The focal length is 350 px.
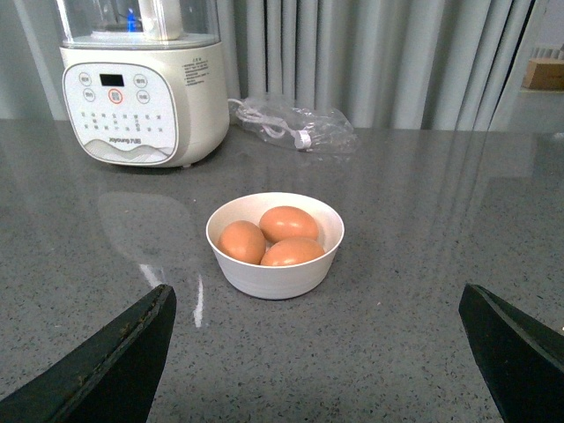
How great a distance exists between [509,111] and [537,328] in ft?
2.47

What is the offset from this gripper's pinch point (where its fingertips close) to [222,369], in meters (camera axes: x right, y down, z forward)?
(-0.048, 0.081, 0.134)

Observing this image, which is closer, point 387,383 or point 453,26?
point 387,383

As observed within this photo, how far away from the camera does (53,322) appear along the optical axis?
0.882 feet

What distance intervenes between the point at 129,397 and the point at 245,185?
40.9cm

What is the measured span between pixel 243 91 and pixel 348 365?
1.977 feet

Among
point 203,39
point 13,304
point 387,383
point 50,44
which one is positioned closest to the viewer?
point 387,383

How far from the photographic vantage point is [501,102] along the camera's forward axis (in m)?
0.68

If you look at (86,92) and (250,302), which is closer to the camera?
(250,302)

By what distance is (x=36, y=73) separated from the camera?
0.72 metres

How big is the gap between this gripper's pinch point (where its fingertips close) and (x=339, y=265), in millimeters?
235

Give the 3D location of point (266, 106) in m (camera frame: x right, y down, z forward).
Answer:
(-0.031, -0.210, 0.671)

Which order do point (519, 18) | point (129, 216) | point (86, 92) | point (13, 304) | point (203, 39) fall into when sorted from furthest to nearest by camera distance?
point (519, 18) → point (203, 39) → point (86, 92) → point (129, 216) → point (13, 304)

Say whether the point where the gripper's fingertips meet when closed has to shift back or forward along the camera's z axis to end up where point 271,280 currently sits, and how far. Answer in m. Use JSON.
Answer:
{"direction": "forward", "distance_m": 0.166}

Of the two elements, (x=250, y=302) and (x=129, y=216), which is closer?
(x=250, y=302)

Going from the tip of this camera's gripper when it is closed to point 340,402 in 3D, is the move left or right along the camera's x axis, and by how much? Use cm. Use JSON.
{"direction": "right", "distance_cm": 2.8}

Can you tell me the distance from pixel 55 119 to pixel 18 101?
3.20 inches

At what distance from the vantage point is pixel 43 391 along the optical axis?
0.06 metres

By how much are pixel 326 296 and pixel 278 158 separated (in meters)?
0.32

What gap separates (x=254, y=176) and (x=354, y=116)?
32.2 cm

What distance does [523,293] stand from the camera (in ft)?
0.98

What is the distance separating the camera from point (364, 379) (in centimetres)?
22.8

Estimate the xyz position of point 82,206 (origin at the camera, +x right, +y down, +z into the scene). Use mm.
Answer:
(-245, -11, 427)

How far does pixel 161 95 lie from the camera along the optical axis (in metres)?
0.43

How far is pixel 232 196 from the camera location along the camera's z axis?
449mm

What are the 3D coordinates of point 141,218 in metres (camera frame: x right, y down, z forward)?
(-0.162, 0.004, 0.401)

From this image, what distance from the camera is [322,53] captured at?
642 mm
